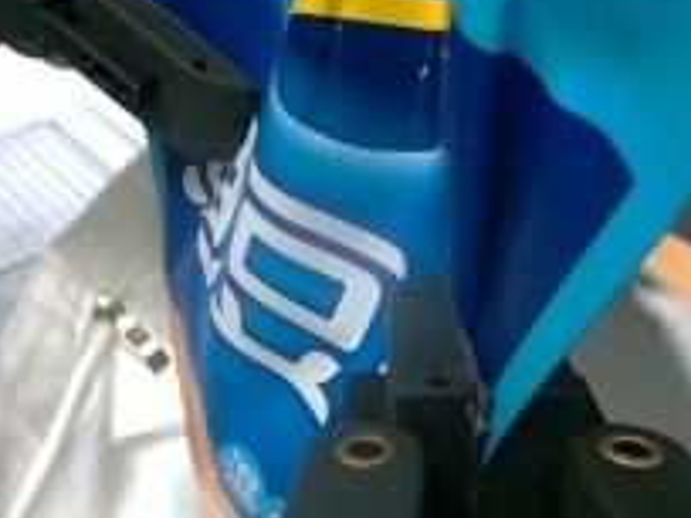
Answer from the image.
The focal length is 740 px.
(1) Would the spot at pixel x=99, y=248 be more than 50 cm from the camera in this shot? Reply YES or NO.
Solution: NO.
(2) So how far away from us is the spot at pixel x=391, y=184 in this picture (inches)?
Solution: 5.4
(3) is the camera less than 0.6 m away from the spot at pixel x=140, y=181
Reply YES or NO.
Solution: YES.
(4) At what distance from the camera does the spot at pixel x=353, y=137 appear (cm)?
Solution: 13.7
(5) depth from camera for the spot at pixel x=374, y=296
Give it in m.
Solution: 0.144
